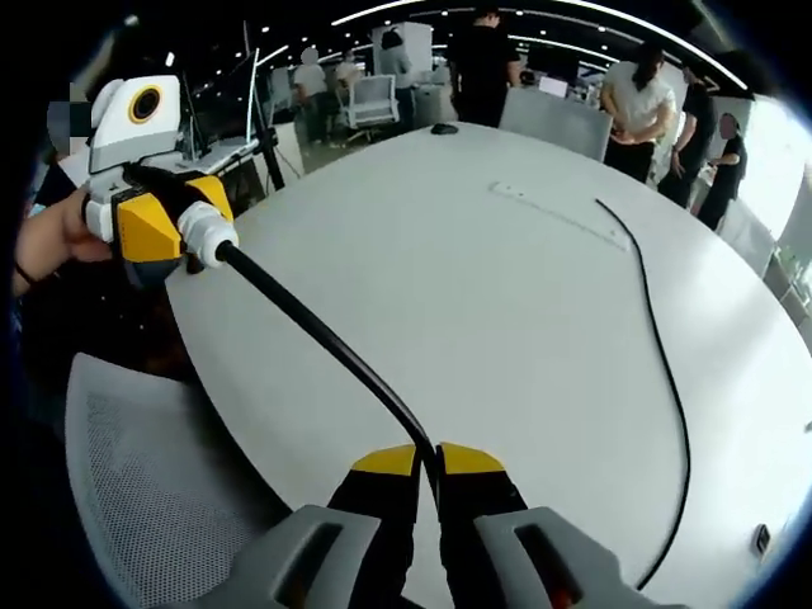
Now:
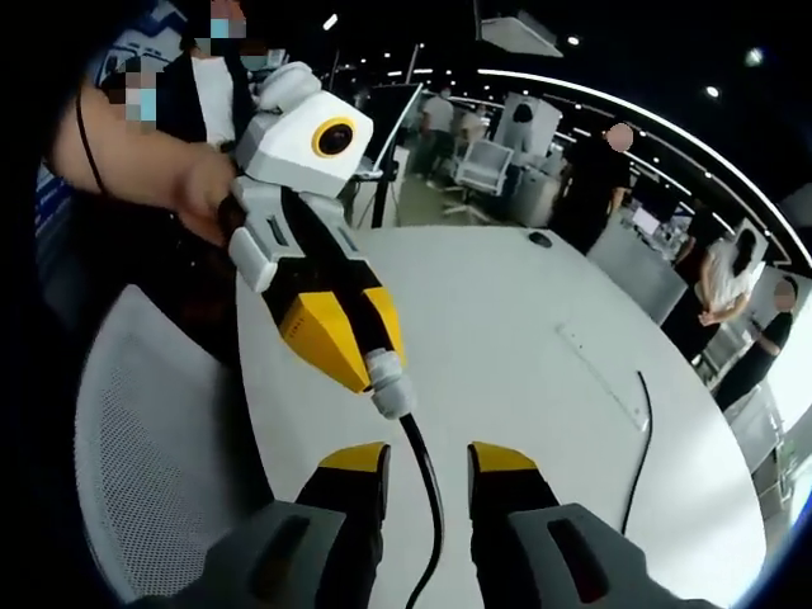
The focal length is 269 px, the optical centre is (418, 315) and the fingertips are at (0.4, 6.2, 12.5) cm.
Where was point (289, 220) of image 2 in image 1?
[128, 180]
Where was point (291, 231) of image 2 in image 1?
[127, 184]
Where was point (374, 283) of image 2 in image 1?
[199, 175]
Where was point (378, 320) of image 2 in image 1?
[197, 193]
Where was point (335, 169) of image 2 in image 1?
[159, 127]
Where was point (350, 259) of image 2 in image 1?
[178, 173]
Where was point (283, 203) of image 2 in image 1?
[124, 174]
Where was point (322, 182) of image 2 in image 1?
[152, 142]
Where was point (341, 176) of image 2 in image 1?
[167, 130]
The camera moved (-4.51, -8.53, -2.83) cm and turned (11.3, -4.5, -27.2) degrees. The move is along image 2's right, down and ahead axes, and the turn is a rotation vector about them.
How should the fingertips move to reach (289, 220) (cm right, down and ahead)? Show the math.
Same point in image 1: (128, 180)
Lens distortion: too large to triangulate
Depth by eye ≈ 13.5 cm
Right of the camera ≈ -7.4 cm
Down from the camera ≈ -5.5 cm
From the fingertips = (right, down, depth) - fingertips = (-7.4, -5.5, 13.5) - (0.4, 6.2, 12.5) = (-7.8, -11.7, 1.0) cm
Is that point where the fingertips would close? no
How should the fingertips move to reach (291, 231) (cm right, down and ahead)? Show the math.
Same point in image 1: (127, 184)
Lens distortion: too large to triangulate
Depth by eye ≈ 13.2 cm
Right of the camera ≈ -7.0 cm
Down from the camera ≈ -4.7 cm
From the fingertips = (right, down, depth) - fingertips = (-7.0, -4.7, 13.2) - (0.4, 6.2, 12.5) = (-7.4, -10.9, 0.7) cm
Is that point where the fingertips would close? no
